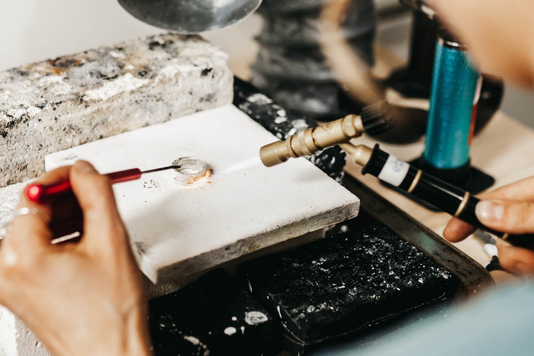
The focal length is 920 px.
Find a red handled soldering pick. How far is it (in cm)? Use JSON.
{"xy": [65, 186], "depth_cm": 46.2}
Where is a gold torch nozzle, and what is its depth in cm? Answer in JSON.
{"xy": [312, 140], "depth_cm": 50.6}
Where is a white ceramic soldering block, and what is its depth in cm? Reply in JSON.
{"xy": [45, 117], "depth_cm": 57.7}
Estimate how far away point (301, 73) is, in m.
0.739
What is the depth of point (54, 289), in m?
0.418
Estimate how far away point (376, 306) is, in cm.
51.7
